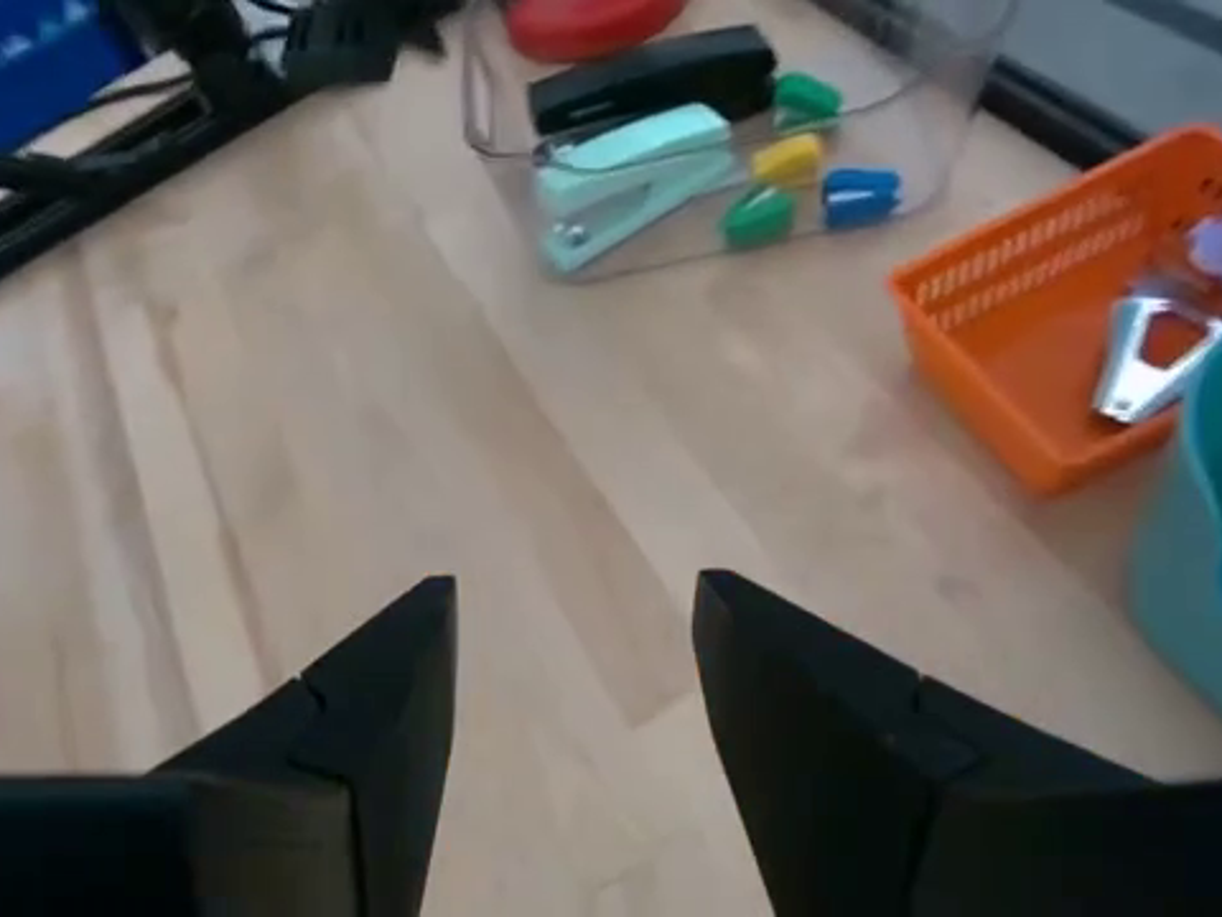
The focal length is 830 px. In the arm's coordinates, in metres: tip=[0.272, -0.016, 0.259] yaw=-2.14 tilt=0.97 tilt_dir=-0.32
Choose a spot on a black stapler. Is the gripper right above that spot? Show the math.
Black stapler: at (658, 75)
Spot straight below the gripper: (750, 853)
Gap right in the image ≈ 0.020 m (as if seen from straight overhead; perspective puts the point's pixel left of the landing spot)
Gap up in the image ≈ 0.403 m
Image right, in the arm's axes = (cos(yaw), sin(yaw)) = (cos(-2.14), sin(-2.14)) = (-0.539, -0.842)
Image up, in the arm's axes = (-sin(yaw), cos(yaw)) = (0.842, -0.539)
Move = gap right × image right + gap up × image up = 0.020 × (-0.539, -0.842) + 0.403 × (0.842, -0.539) = (0.329, -0.234) m
Target = tip + move = (0.272, -0.016) + (0.329, -0.234) = (0.601, -0.250) m
Distance to move = √(0.329² + (-0.234)²) = 0.404 m
Lined up (within 0.02 m)? 0.404 ≥ 0.02, so no
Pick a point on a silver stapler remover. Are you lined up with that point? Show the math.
Silver stapler remover: at (1139, 357)
Spot straight below the gripper: (750, 853)
Gap right in the image ≈ 0.195 m
Gap up in the image ≈ 0.184 m
Image right, in the arm's axes = (cos(yaw), sin(yaw)) = (cos(-2.14), sin(-2.14)) = (-0.539, -0.842)
Image up, in the arm's axes = (-sin(yaw), cos(yaw)) = (0.842, -0.539)
Move = gap right × image right + gap up × image up = 0.195 × (-0.539, -0.842) + 0.184 × (0.842, -0.539) = (0.050, -0.263) m
Target = tip + move = (0.272, -0.016) + (0.050, -0.263) = (0.322, -0.279) m
Distance to move = √(0.050² + (-0.263)²) = 0.268 m
Lined up (within 0.02 m)? 0.268 ≥ 0.02, so no
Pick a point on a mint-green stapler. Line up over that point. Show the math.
Mint-green stapler: at (632, 166)
Spot straight below the gripper: (750, 853)
Gap right in the image ≈ -0.003 m
Gap up in the image ≈ 0.338 m
Image right, in the arm's axes = (cos(yaw), sin(yaw)) = (cos(-2.14), sin(-2.14)) = (-0.539, -0.842)
Image up, in the arm's axes = (-sin(yaw), cos(yaw)) = (0.842, -0.539)
Move = gap right × image right + gap up × image up = -0.003 × (-0.539, -0.842) + 0.338 × (0.842, -0.539) = (0.286, -0.180) m
Target = tip + move = (0.272, -0.016) + (0.286, -0.180) = (0.558, -0.196) m
Distance to move = √(0.286² + (-0.180)²) = 0.338 m
Already lined up (within 0.02 m)? 0.338 ≥ 0.02, so no
